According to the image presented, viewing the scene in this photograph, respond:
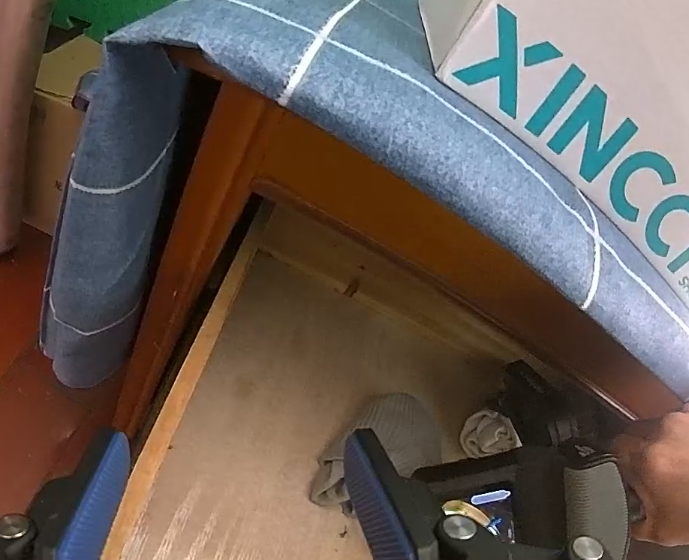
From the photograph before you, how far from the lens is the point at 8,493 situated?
34.0cm

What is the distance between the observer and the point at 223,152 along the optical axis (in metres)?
0.20

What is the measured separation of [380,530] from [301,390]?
0.780 ft

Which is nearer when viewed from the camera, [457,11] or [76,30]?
[457,11]

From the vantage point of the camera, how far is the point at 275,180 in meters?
0.21

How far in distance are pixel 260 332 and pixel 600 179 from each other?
24.4 cm

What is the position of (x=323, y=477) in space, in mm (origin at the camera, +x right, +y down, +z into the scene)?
(-10, 129, 286)

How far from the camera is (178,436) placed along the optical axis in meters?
0.25

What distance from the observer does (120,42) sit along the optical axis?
107mm

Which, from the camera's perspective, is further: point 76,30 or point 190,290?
point 76,30

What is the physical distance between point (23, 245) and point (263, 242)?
39.1 centimetres

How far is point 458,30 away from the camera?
16.2 centimetres

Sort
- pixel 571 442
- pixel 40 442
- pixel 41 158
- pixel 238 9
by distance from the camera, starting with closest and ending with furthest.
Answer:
pixel 238 9 → pixel 571 442 → pixel 40 442 → pixel 41 158

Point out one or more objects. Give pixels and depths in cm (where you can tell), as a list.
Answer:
- white XINCCI shoe box (619, 95)
- rolled white garment (485, 433): 34.2 cm
- wooden drawer (242, 420): 28.1 cm
- grey folded garment (391, 433)
- blue cloth (391, 95): 12.2 cm

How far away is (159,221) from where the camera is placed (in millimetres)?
219

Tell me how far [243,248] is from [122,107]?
0.495ft

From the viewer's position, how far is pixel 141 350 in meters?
0.32

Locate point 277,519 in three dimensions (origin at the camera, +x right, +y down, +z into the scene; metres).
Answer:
(-0.035, 0.145, 0.253)
